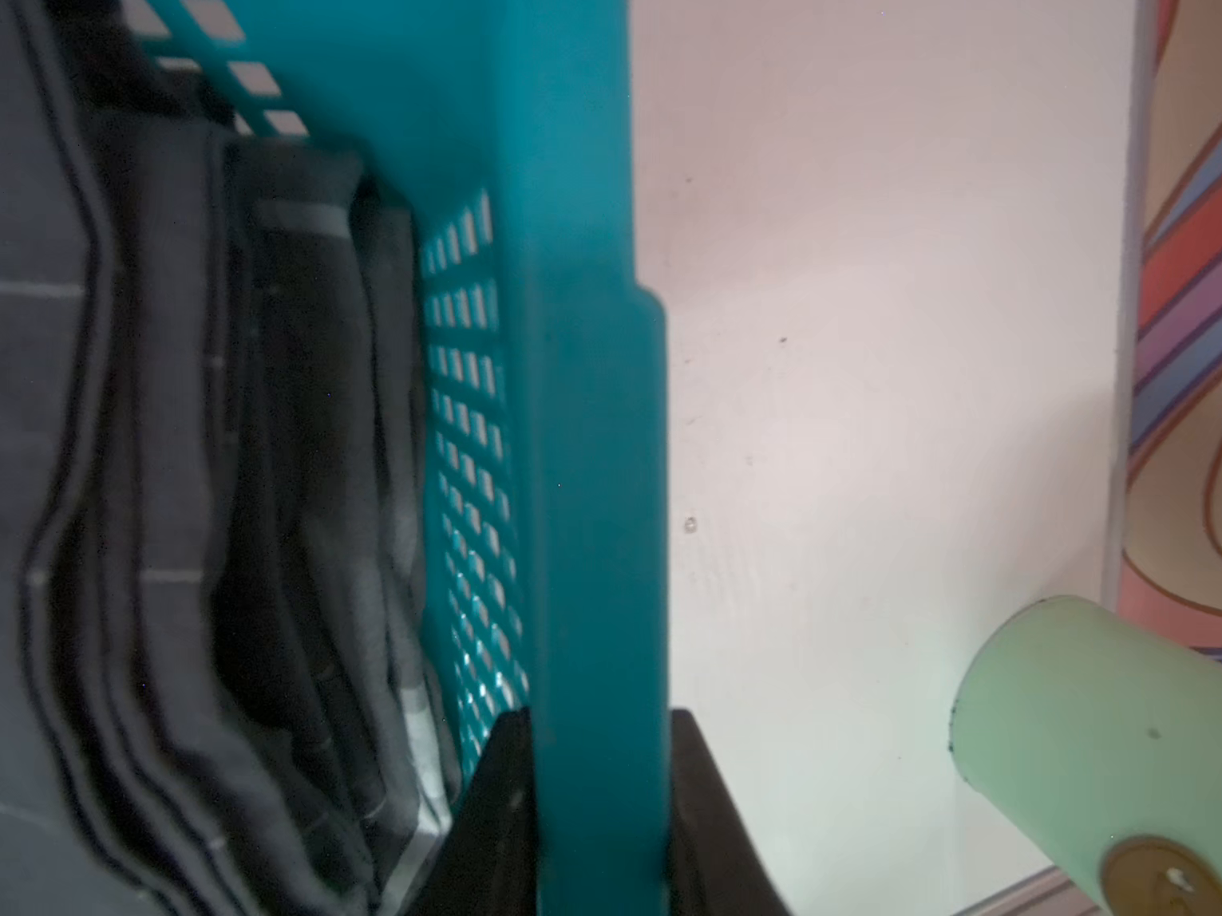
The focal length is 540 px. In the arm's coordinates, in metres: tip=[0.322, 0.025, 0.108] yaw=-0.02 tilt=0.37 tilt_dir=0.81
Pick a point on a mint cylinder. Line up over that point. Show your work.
Mint cylinder: pixel (1154, 747)
Spot straight below the gripper: (618, 743)
Gap right in the image ≈ 0.208 m
Gap up in the image ≈ -0.068 m
Image right, in the arm's axes = (cos(yaw), sin(yaw)) = (cos(-0.02), sin(-0.02)) = (1.000, -0.020)
Image up, in the arm's axes = (-sin(yaw), cos(yaw)) = (0.020, 1.000)
Move = gap right * image right + gap up * image up = 0.208 * (1.000, -0.020) + (-0.068) * (0.020, 1.000) = (0.207, -0.072) m
New position = tip + move = (0.322, 0.025) + (0.207, -0.072) = (0.529, -0.047) m
Length of the move = sqrt(0.207^2 + (-0.072)^2) = 0.219 m
Already lined up (within 0.02 m)? 0.219 >= 0.02, so no
